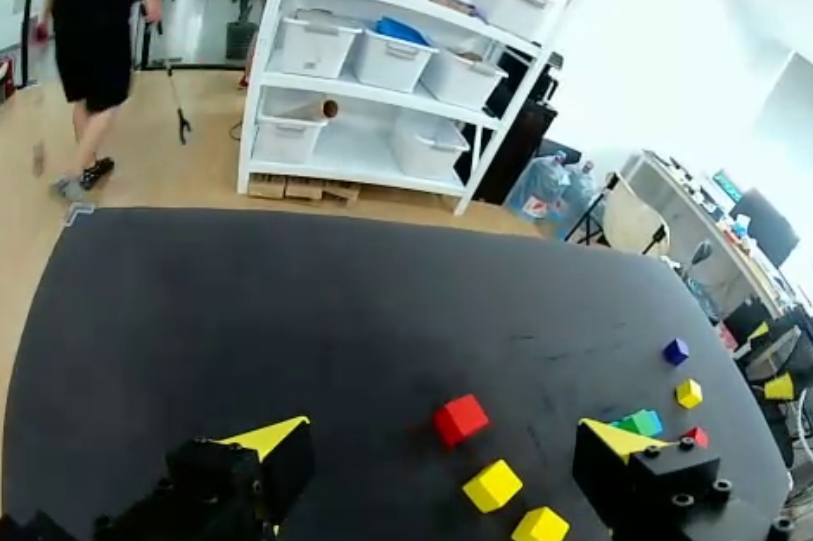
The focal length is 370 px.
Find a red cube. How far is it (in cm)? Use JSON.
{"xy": [462, 417], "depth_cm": 28.1}
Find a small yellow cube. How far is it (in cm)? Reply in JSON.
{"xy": [689, 394], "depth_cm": 44.1}
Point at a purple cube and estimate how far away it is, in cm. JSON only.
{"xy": [677, 353], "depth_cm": 50.4}
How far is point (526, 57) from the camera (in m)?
1.427
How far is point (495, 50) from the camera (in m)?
1.618
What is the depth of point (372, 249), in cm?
41.1
